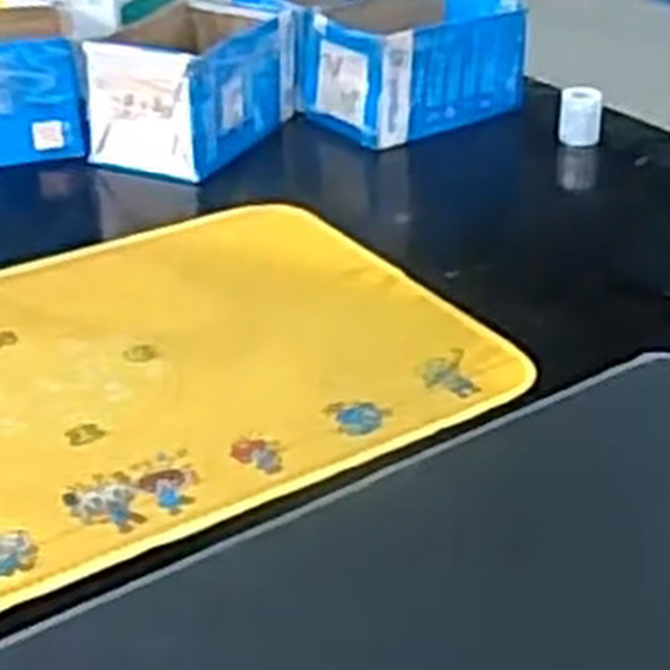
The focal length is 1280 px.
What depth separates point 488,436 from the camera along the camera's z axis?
109.9cm

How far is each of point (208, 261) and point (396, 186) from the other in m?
0.398

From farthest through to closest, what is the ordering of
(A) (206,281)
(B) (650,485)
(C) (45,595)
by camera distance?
(A) (206,281)
(B) (650,485)
(C) (45,595)

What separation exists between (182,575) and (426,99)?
37.34 inches

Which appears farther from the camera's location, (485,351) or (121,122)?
(121,122)

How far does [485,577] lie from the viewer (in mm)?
1051

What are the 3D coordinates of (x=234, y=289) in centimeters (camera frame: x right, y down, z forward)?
(-10.7, -4.9, 138.3)

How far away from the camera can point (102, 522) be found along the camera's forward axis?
103.4 centimetres

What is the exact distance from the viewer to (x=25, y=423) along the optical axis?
117.5 centimetres

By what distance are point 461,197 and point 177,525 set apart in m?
0.881

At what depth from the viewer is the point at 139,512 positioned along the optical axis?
3.443 ft

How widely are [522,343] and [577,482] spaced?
20.0 cm

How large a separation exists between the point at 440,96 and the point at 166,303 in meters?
0.588

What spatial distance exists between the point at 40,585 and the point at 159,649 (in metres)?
0.112

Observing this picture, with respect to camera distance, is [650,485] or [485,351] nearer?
[650,485]

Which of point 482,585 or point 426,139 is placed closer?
point 482,585

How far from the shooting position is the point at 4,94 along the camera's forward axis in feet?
5.441

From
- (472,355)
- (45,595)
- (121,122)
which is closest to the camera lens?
(45,595)

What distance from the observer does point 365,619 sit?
1.008 meters

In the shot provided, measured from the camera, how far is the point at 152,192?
173.6 cm

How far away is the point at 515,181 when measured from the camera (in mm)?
1818

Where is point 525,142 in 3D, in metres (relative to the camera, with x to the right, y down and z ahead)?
(0.279, -0.282, 1.854)

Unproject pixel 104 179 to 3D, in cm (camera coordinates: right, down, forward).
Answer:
(-30.6, -20.8, 173.1)
